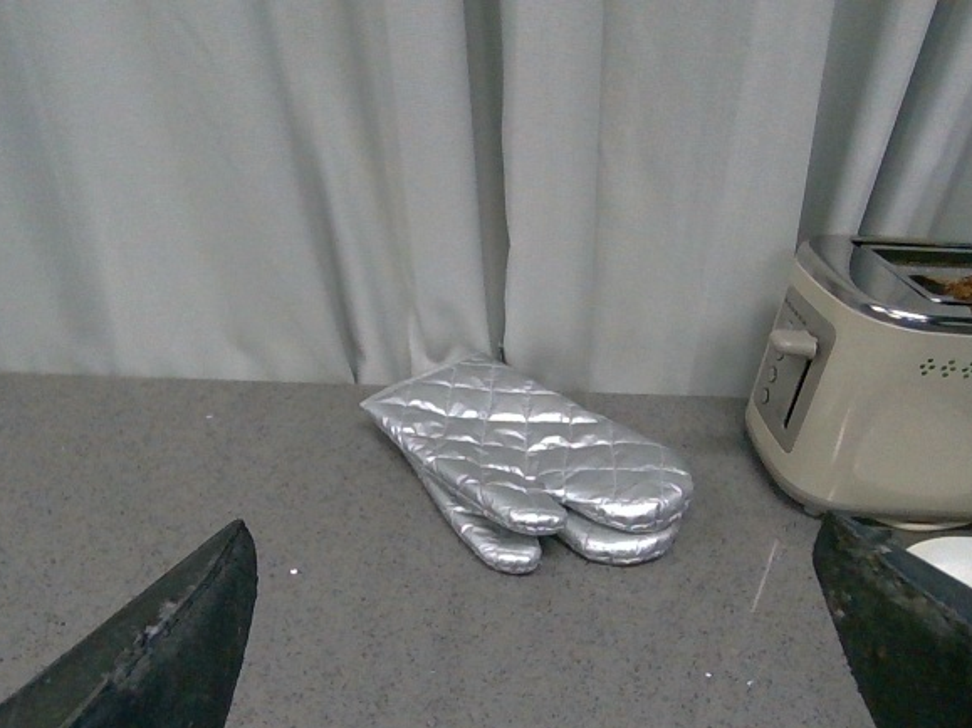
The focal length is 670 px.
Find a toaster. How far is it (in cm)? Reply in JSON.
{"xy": [873, 418], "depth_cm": 47.3}
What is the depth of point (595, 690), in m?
0.399
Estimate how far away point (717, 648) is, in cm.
42.8
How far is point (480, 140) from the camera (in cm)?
57.1
